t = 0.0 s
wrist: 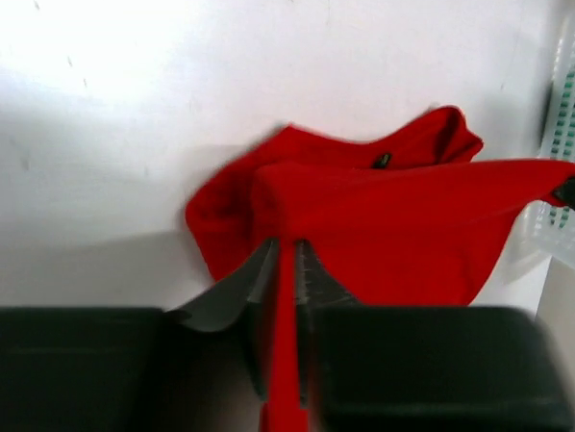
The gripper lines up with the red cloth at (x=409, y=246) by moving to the right.
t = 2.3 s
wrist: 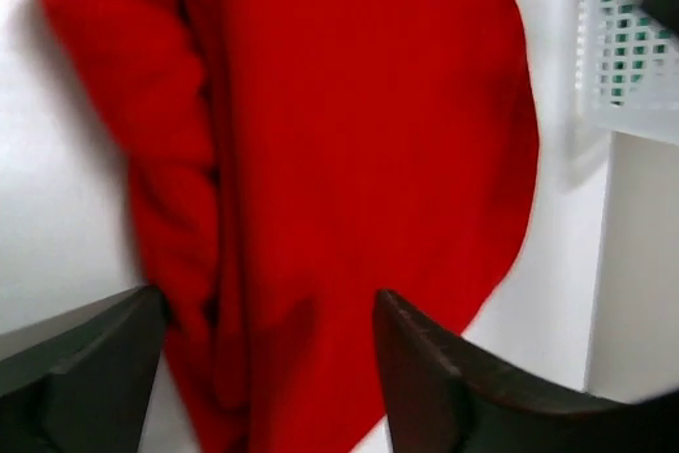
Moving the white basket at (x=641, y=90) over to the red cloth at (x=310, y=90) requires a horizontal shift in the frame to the left.
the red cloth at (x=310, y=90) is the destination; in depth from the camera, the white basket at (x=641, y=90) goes closer
